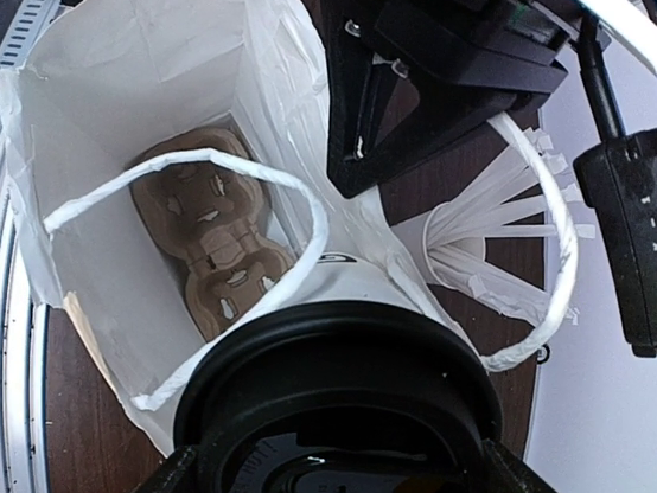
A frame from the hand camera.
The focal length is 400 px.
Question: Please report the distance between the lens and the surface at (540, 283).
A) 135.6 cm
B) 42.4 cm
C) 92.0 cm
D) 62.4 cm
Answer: D

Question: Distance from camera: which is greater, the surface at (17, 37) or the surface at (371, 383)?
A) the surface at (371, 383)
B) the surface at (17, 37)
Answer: B

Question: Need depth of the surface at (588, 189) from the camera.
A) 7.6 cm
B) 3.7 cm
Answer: A

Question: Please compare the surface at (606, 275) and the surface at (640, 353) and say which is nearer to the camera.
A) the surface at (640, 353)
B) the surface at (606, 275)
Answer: A

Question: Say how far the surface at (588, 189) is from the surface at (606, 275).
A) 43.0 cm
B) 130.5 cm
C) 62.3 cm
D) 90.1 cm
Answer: C

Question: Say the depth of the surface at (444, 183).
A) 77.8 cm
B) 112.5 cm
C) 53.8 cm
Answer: C

